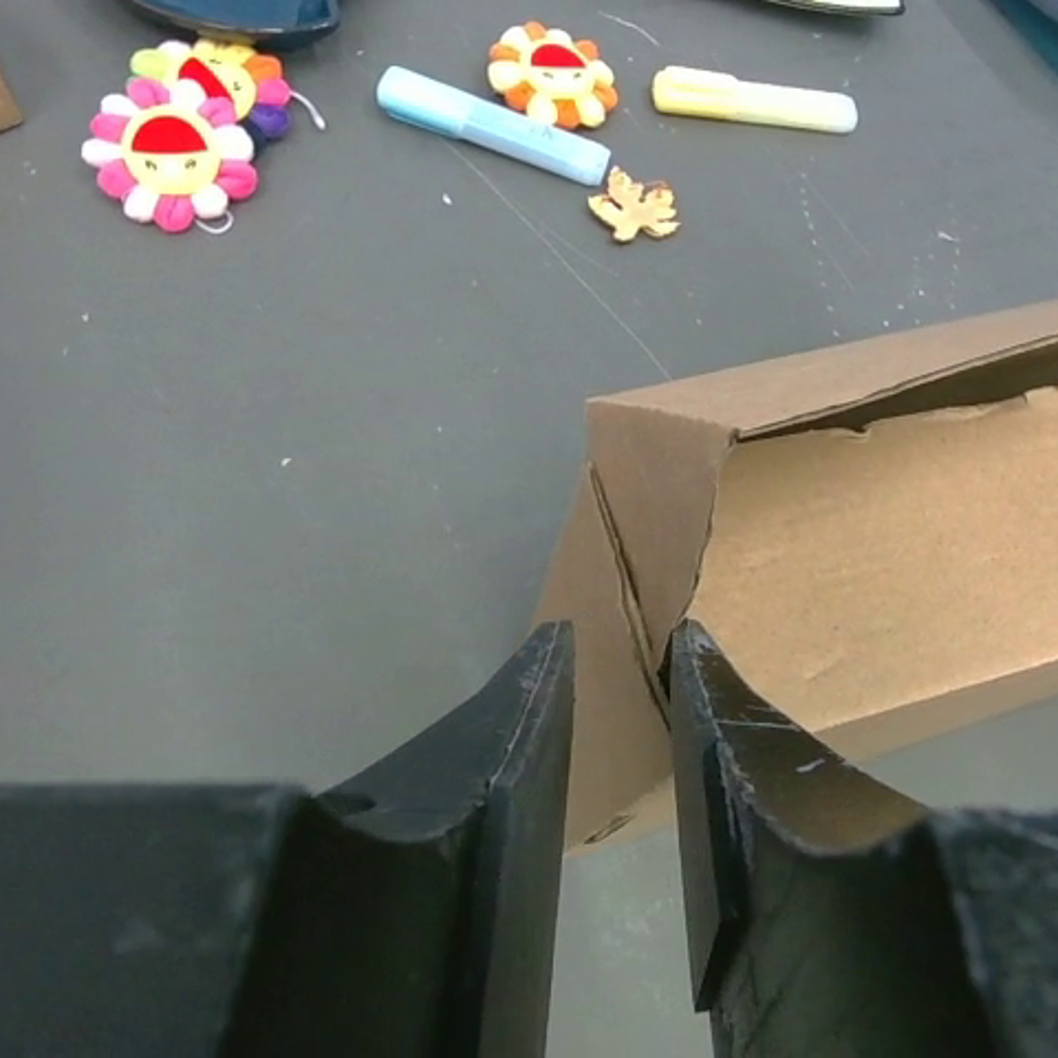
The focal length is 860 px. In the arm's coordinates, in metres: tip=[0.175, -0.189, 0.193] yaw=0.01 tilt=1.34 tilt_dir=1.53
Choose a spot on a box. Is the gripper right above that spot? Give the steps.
Box: at (926, 530)
Where the gripper would land: (594, 680)
Offset right in the picture ≈ 0.065 m
Offset up in the picture ≈ 0.030 m
Picture right, in the arm's axes = (cos(yaw), sin(yaw)) = (cos(0.01), sin(0.01)) = (1.000, 0.010)
Picture up, in the arm's axes = (-sin(yaw), cos(yaw)) = (-0.010, 1.000)
Move = offset right × picture right + offset up × picture up = 0.065 × (1.000, 0.010) + 0.030 × (-0.010, 1.000) = (0.065, 0.031) m
Target = tip + move = (0.175, -0.189) + (0.065, 0.031) = (0.240, -0.158) m
Distance to move = √(0.065² + 0.031²) = 0.072 m
Lined up (within 0.02 m)? 0.072 ≥ 0.02, so no
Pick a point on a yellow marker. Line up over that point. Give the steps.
Yellow marker: at (697, 93)
Where the gripper would land: (594, 680)
Offset right in the picture ≈ 0.074 m
Offset up in the picture ≈ 0.371 m
Picture right, in the arm's axes = (cos(yaw), sin(yaw)) = (cos(0.01), sin(0.01)) = (1.000, 0.010)
Picture up, in the arm's axes = (-sin(yaw), cos(yaw)) = (-0.010, 1.000)
Move = offset right × picture right + offset up × picture up = 0.074 × (1.000, 0.010) + 0.371 × (-0.010, 1.000) = (0.070, 0.372) m
Target = tip + move = (0.175, -0.189) + (0.070, 0.372) = (0.245, 0.183) m
Distance to move = √(0.070² + 0.372²) = 0.379 m
Lined up before moving (within 0.02 m)? 0.379 ≥ 0.02, so no
